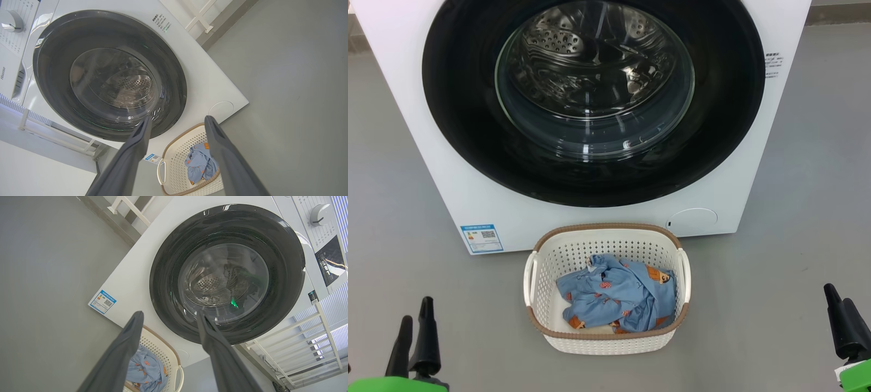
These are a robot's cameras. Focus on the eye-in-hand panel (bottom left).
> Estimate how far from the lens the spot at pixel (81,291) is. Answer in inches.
22.5 in
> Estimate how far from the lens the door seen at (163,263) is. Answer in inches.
15.4 in
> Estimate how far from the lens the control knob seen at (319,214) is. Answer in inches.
12.8 in
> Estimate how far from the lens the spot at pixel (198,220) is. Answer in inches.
12.8 in
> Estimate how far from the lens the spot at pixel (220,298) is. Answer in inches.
20.6 in
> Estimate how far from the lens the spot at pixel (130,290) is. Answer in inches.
18.7 in
